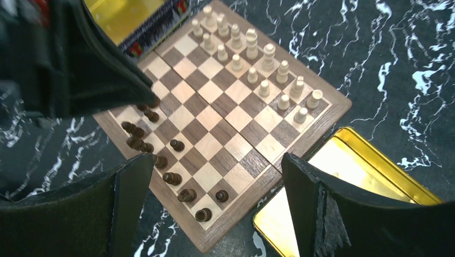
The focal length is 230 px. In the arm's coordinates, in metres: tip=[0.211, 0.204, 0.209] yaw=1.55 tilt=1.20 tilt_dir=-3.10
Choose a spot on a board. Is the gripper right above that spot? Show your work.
Board: at (237, 134)
Spot straight below the gripper: (241, 184)
Offset right in the picture ≈ -0.002 m
Offset up in the picture ≈ 0.069 m
Picture right, in the arm's axes = (cos(yaw), sin(yaw)) = (cos(1.55), sin(1.55)) = (0.021, 1.000)
Picture up, in the arm's axes = (-sin(yaw), cos(yaw)) = (-1.000, 0.021)
Move = offset right × picture right + offset up × picture up = -0.002 × (0.021, 1.000) + 0.069 × (-1.000, 0.021) = (-0.069, -0.001) m
Goal = tip + move = (0.211, 0.204) + (-0.069, -0.001) = (0.142, 0.203) m
Length of the move = √((-0.069)² + (-0.001)²) = 0.069 m
Lined up (within 0.02 m)? 0.069 ≥ 0.02, so no
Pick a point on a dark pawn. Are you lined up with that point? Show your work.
Dark pawn: at (171, 178)
Spot straight below the gripper: (241, 184)
Offset right in the picture ≈ -0.083 m
Offset up in the picture ≈ 0.006 m
Picture right, in the arm's axes = (cos(yaw), sin(yaw)) = (cos(1.55), sin(1.55)) = (0.021, 1.000)
Picture up, in the arm's axes = (-sin(yaw), cos(yaw)) = (-1.000, 0.021)
Move = offset right × picture right + offset up × picture up = -0.083 × (0.021, 1.000) + 0.006 × (-1.000, 0.021) = (-0.008, -0.083) m
Goal = tip + move = (0.211, 0.204) + (-0.008, -0.083) = (0.203, 0.121) m
Length of the move = √((-0.008)² + (-0.083)²) = 0.083 m
Lined up (within 0.02 m)? 0.083 ≥ 0.02, so no
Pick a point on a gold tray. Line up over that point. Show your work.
Gold tray: at (370, 171)
Spot straight below the gripper: (241, 184)
Offset right in the picture ≈ 0.174 m
Offset up in the picture ≈ 0.015 m
Picture right, in the arm's axes = (cos(yaw), sin(yaw)) = (cos(1.55), sin(1.55)) = (0.021, 1.000)
Picture up, in the arm's axes = (-sin(yaw), cos(yaw)) = (-1.000, 0.021)
Move = offset right × picture right + offset up × picture up = 0.174 × (0.021, 1.000) + 0.015 × (-1.000, 0.021) = (-0.011, 0.174) m
Goal = tip + move = (0.211, 0.204) + (-0.011, 0.174) = (0.200, 0.378) m
Length of the move = √((-0.011)² + 0.174²) = 0.174 m
Lined up to begin with (within 0.02 m)? 0.174 ≥ 0.02, so no
